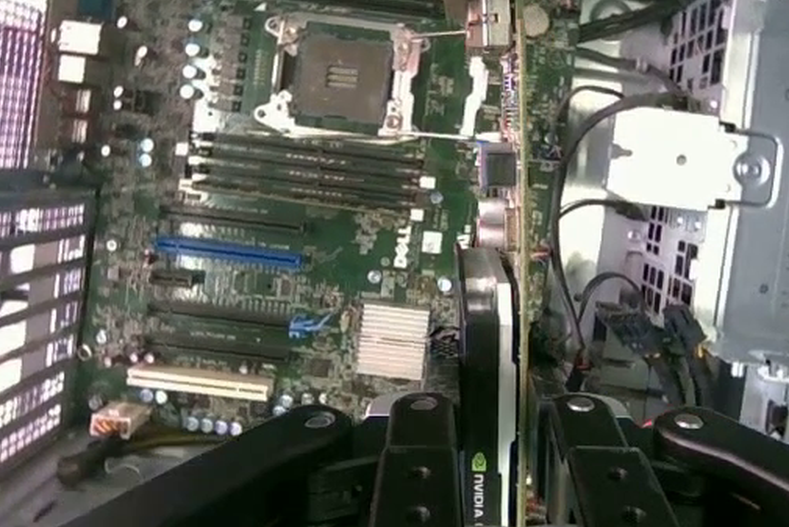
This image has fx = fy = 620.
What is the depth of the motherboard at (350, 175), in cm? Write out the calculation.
Real span ≈ 28.9 cm
Edges: (87, 168), (550, 181)
Apparent span = √((550 − 87)² + (181 − 168)²) = 463 px
Depth = focal length × real span / apparent span = 620 × 28.9 / 463 = 38.7 cm
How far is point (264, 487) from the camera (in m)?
0.09
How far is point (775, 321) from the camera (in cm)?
31.4
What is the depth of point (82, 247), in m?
0.37
